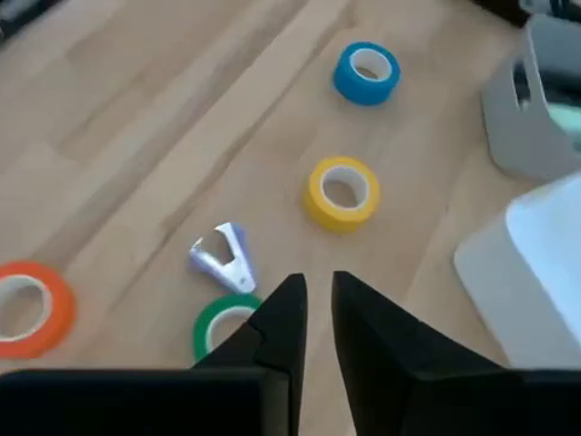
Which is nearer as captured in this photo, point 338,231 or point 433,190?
point 338,231

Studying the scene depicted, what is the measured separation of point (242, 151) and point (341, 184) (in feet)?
0.31

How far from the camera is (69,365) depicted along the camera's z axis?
258 mm

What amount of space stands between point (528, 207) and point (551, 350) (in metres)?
0.10

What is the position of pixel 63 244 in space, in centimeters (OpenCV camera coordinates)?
(-17.0, 1.9, 28.7)

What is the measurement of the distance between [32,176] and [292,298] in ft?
0.99

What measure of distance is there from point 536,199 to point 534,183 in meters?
0.14

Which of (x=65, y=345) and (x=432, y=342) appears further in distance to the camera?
(x=65, y=345)

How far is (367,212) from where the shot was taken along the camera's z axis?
0.33 meters

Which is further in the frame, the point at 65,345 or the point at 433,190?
the point at 433,190

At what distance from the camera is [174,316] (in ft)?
0.93

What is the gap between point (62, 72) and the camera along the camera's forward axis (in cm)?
34.5

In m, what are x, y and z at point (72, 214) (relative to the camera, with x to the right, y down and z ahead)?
(-0.169, -0.002, 0.297)

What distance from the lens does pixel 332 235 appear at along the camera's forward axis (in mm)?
337

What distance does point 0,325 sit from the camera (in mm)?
254

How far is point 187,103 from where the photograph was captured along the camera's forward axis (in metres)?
0.36

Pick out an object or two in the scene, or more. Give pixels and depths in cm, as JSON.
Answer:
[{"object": "small silver staple remover", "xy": [235, 271], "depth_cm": 29.2}]

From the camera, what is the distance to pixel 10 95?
32.6 centimetres
